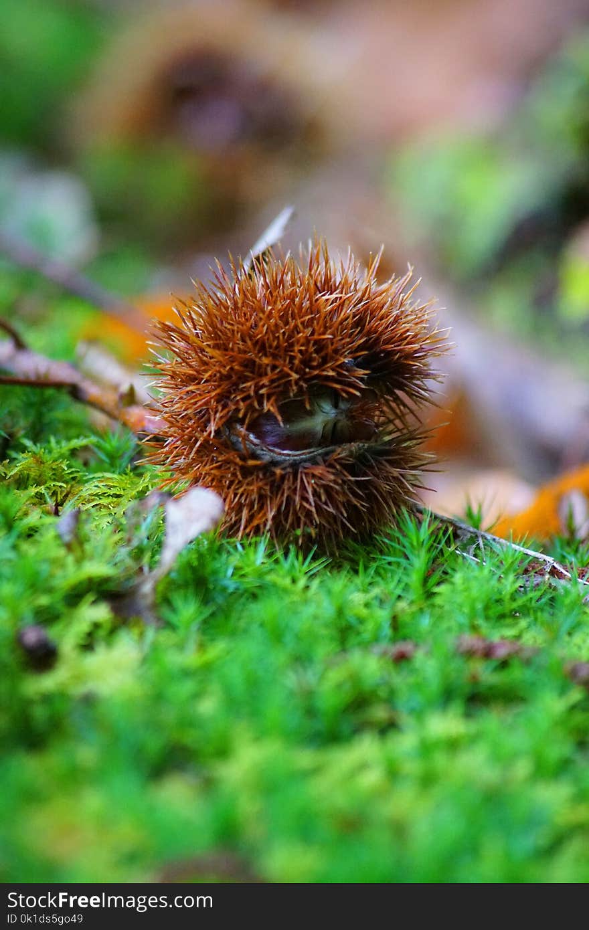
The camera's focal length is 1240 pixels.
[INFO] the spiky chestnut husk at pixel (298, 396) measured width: 5.9 centimetres
